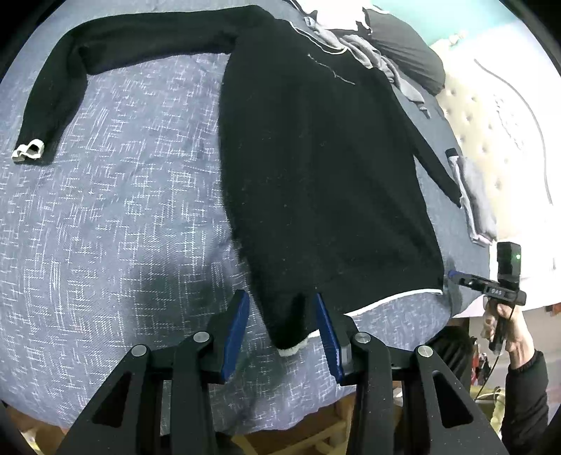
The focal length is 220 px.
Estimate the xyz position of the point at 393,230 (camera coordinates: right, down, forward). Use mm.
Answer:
(160, -13, 278)

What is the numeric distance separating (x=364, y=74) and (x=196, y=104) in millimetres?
453

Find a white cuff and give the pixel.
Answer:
(30, 152)

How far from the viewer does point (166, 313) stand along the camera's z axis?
135 millimetres

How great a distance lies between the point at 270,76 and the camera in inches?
9.05

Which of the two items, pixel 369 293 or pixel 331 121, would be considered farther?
pixel 331 121

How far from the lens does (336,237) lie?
225 millimetres

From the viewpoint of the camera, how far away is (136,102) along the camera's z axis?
0.15m

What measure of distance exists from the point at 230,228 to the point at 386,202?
0.23 metres

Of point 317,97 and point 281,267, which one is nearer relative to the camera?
point 281,267

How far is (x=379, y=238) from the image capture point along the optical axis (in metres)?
0.26

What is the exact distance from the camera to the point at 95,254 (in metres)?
0.11

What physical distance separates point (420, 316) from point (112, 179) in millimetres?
444

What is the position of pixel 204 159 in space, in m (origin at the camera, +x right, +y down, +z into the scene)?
(-0.072, -0.074, 0.184)

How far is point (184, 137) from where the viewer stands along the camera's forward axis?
0.579ft

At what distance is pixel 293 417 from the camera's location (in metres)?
0.15

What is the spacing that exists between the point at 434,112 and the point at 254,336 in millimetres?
1205

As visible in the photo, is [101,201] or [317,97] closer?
[101,201]
